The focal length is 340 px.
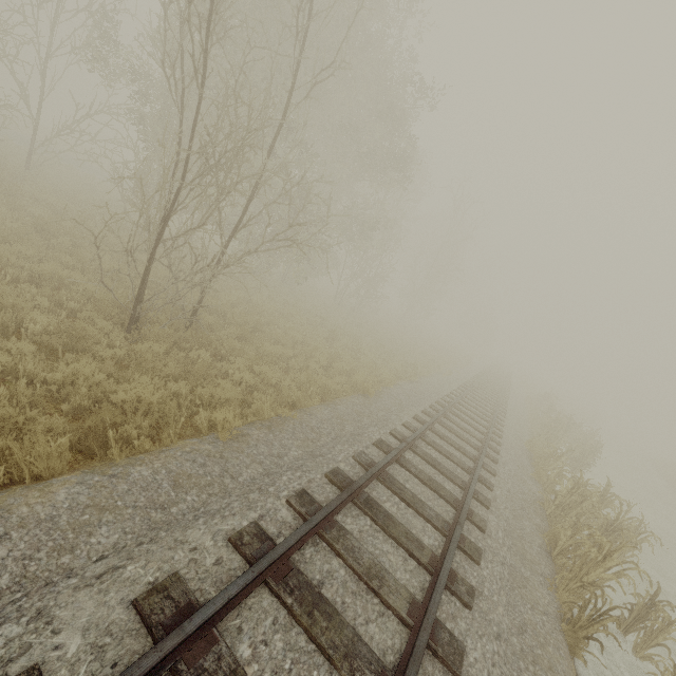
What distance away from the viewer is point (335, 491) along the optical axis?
16.7 ft

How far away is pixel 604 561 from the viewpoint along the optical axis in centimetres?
568

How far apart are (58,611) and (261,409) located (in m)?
4.32

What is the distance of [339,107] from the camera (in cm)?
1762

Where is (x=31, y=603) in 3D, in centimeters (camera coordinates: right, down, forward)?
(-222, 192, 245)

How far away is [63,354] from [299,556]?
5.43m

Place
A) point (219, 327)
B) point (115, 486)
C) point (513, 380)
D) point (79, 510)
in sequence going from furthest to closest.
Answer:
point (513, 380) > point (219, 327) > point (115, 486) > point (79, 510)

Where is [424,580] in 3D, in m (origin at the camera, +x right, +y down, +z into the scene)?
(1.10, 3.11, 4.34)

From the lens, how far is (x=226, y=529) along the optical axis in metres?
3.64

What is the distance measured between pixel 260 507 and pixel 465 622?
9.23 feet

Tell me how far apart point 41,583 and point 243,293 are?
12.9 metres

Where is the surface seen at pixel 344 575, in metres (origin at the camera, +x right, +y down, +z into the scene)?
(0.08, 2.70, 3.85)

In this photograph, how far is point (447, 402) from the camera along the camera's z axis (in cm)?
1302

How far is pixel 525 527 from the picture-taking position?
7293mm

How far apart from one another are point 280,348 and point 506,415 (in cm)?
1234

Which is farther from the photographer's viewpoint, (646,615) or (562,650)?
(646,615)

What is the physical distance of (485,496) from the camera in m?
7.21

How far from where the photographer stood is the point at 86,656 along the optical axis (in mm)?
2277

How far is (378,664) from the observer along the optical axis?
3080 mm

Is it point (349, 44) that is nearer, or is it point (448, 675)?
point (448, 675)

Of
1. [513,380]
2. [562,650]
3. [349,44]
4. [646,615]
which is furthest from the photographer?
[513,380]

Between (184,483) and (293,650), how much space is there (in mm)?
2106

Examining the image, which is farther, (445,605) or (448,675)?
(445,605)
